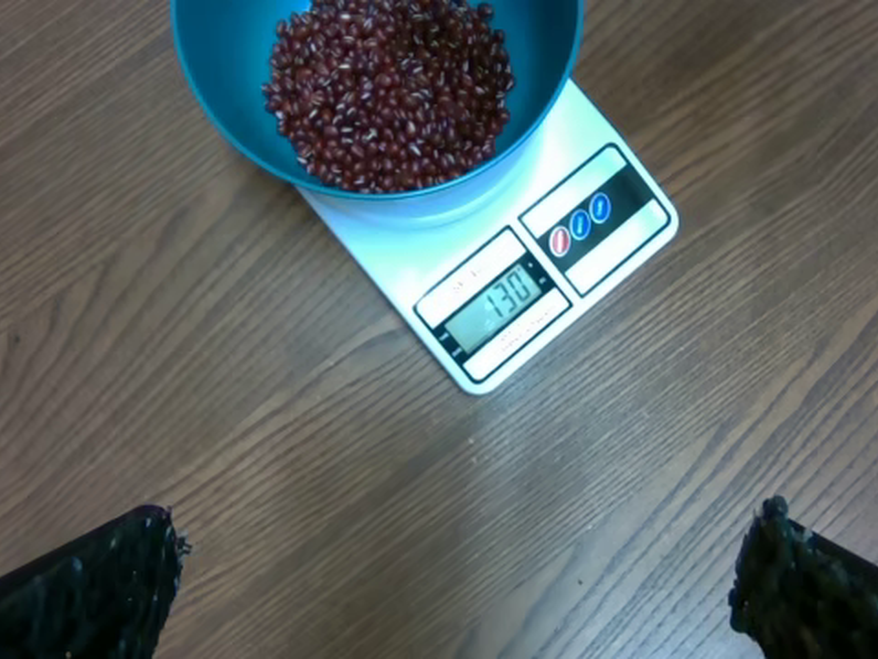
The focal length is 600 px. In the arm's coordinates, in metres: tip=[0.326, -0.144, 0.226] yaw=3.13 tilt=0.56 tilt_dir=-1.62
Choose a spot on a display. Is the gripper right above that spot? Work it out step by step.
Display: pixel (509, 295)
Spot straight below the gripper: (456, 437)
Gap right in the picture ~ 0.027 m
Gap up in the picture ~ 0.075 m
Picture right, in the arm's axes = (cos(yaw), sin(yaw)) = (cos(3.13), sin(3.13)) = (-1.000, 0.012)
Picture up, in the arm's axes = (-sin(yaw), cos(yaw)) = (-0.012, -1.000)
Move = gap right * picture right + gap up * picture up = 0.027 * (-1.000, 0.012) + 0.075 * (-0.012, -1.000) = (-0.028, -0.075) m
Goal = tip + move = (0.326, -0.144) + (-0.028, -0.075) = (0.298, -0.219) m
Length of the move = sqrt((-0.028)**2 + (-0.075)**2) = 0.080 m
Lined up (within 0.02 m)? 0.080 >= 0.02, so no
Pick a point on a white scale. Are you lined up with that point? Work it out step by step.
White scale: pixel (496, 255)
Spot straight below the gripper: (456, 437)
Gap right in the picture ~ 0.020 m
Gap up in the picture ~ 0.096 m
Picture right, in the arm's axes = (cos(yaw), sin(yaw)) = (cos(3.13), sin(3.13)) = (-1.000, 0.012)
Picture up, in the arm's axes = (-sin(yaw), cos(yaw)) = (-0.012, -1.000)
Move = gap right * picture right + gap up * picture up = 0.020 * (-1.000, 0.012) + 0.096 * (-0.012, -1.000) = (-0.021, -0.096) m
Goal = tip + move = (0.326, -0.144) + (-0.021, -0.096) = (0.305, -0.240) m
Length of the move = sqrt((-0.021)**2 + (-0.096)**2) = 0.098 m
Lined up (within 0.02 m)? 0.098 >= 0.02, so no
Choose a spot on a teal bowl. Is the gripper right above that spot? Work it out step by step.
Teal bowl: pixel (224, 28)
Spot straight below the gripper: (456, 437)
Gap right in the picture ~ -0.105 m
Gap up in the picture ~ 0.183 m
Picture right, in the arm's axes = (cos(yaw), sin(yaw)) = (cos(3.13), sin(3.13)) = (-1.000, 0.012)
Picture up, in the arm's axes = (-sin(yaw), cos(yaw)) = (-0.012, -1.000)
Move = gap right * picture right + gap up * picture up = -0.105 * (-1.000, 0.012) + 0.183 * (-0.012, -1.000) = (0.103, -0.184) m
Goal = tip + move = (0.326, -0.144) + (0.103, -0.184) = (0.429, -0.328) m
Length of the move = sqrt(0.103**2 + (-0.184)**2) = 0.211 m
Lined up (within 0.02 m)? 0.211 >= 0.02, so no
